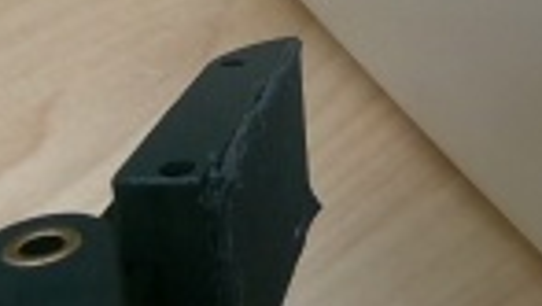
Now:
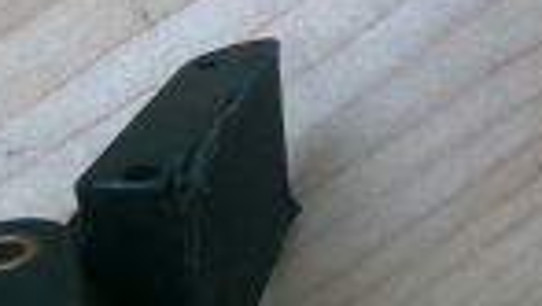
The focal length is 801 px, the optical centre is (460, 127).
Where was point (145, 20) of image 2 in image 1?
out of view
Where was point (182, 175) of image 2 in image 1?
on the gripper
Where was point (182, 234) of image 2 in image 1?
on the gripper
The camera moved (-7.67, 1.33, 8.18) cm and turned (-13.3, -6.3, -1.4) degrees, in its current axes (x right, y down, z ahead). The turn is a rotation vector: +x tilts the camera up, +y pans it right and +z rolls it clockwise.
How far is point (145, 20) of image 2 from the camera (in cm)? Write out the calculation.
Same point in image 1: out of view, so can't triangulate
Depth by eye ~ 11.4 cm
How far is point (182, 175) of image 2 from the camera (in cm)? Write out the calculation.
Same point in image 1: it moves with the camera, so can't triangulate
Depth by eye ~ 6.9 cm
